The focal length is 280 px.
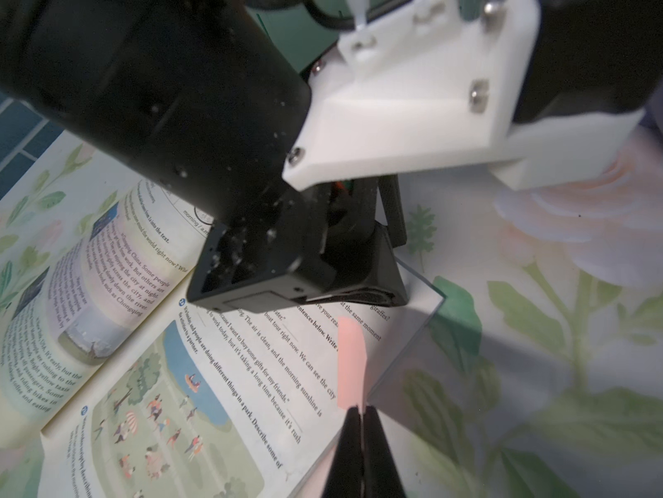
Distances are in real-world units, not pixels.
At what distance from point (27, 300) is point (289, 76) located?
1.012ft

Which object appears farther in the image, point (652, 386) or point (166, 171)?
point (652, 386)

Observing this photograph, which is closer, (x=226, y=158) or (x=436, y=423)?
(x=226, y=158)

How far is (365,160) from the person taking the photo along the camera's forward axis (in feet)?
0.241

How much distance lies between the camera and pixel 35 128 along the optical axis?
1.545 feet

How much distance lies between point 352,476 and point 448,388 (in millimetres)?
100

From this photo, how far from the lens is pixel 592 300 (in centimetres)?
13.7

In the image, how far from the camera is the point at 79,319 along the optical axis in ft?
0.686

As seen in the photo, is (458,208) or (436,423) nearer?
(436,423)

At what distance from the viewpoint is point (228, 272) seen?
3.72 inches

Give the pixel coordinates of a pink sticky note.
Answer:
[352, 361]

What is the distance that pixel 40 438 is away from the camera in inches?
8.81

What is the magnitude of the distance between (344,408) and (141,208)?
0.678 feet

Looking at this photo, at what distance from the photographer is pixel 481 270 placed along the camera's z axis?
0.531 feet

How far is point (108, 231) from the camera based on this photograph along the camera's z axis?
9.40 inches

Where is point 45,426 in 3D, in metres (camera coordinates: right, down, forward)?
(-0.216, 0.126, 0.226)

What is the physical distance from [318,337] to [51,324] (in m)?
0.197

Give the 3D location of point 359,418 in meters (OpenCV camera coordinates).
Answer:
(0.009, 0.049, 0.085)
